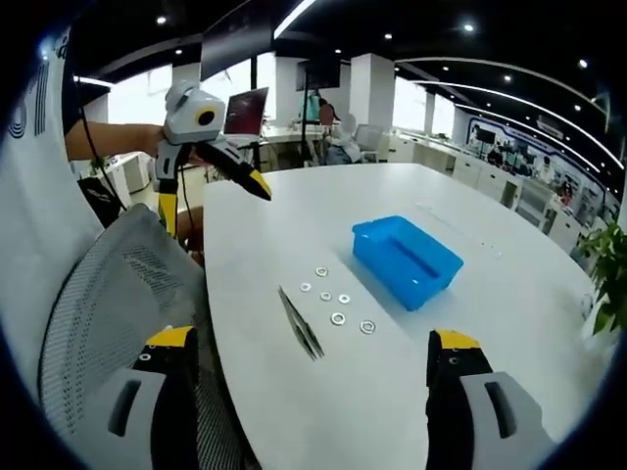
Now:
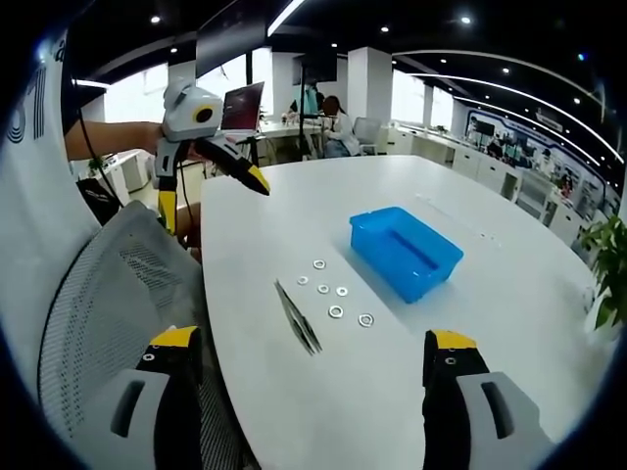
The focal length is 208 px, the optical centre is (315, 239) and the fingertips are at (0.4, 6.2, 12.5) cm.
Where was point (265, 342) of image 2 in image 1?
[268, 347]
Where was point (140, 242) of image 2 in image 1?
[144, 245]
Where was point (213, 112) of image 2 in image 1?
[215, 115]
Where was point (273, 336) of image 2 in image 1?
[276, 342]
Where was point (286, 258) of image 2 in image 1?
[288, 265]
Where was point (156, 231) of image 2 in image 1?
[157, 234]
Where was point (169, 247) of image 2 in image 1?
[170, 249]
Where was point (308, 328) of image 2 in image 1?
[311, 334]
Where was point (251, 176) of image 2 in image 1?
[253, 181]
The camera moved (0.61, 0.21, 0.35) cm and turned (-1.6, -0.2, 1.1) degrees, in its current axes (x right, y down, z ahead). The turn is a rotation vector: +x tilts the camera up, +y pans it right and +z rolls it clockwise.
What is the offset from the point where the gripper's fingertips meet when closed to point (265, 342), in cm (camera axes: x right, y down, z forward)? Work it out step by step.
Same point in image 1: (268, 347)
Lens distortion: too large to triangulate
Estimated depth ≈ 21.2 cm
Right of the camera ≈ -5.6 cm
Down from the camera ≈ 11.7 cm
Offset = (right, down, depth) - fingertips = (-5.6, 11.7, 21.2) - (0.4, 6.2, 12.5) = (-6.0, 5.5, 8.7) cm
Between the fingers? no
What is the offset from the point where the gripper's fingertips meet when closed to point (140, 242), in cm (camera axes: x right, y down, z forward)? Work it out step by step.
Same point in image 1: (144, 245)
Lens distortion: too large to triangulate
Estimated depth ≈ 20.7 cm
Right of the camera ≈ -23.5 cm
Down from the camera ≈ 0.4 cm
Offset = (right, down, depth) - fingertips = (-23.5, 0.4, 20.7) - (0.4, 6.2, 12.5) = (-23.9, -5.8, 8.2) cm
Between the fingers? no
